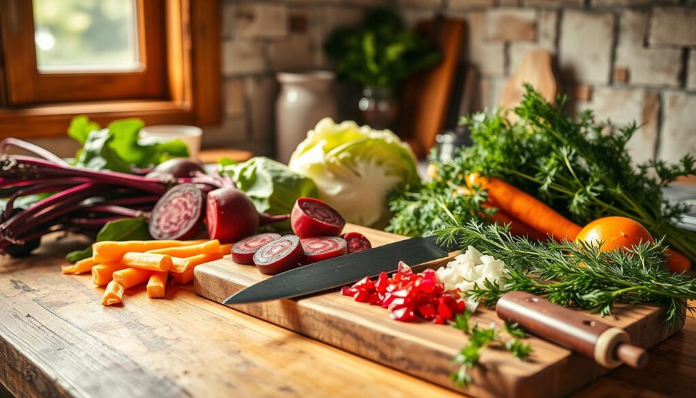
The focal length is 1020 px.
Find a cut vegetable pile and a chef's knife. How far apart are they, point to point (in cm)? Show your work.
Cut vegetable pile: at (145, 264), depth ≈ 93.8 cm
Chef's knife: at (342, 270), depth ≈ 87.5 cm
Offset across the image ≈ 18.2 cm
Depth offset = 93.8 − 87.5 = 6.3 cm
Straight-line distance = √(offset across the image² + depth offset²) = √(18.2² + 6.3²) = 19.3 cm
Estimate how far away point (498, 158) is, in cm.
101.7
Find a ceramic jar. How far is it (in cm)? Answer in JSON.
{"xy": [301, 107], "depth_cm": 183.3}
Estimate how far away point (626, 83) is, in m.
1.648
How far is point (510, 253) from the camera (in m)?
0.884
